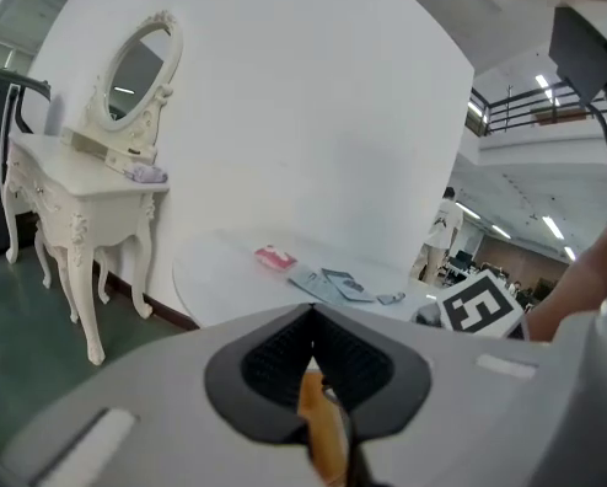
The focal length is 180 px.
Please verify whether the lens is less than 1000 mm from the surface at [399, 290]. yes
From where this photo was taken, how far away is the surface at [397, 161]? 709 mm
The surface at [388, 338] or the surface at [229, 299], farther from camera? the surface at [229, 299]
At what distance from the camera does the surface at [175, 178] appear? 703 mm
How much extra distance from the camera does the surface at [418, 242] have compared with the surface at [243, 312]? 553 mm
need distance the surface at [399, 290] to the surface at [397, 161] 542 mm
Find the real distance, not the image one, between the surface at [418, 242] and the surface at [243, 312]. 868 mm
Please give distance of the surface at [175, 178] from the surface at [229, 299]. 709 mm
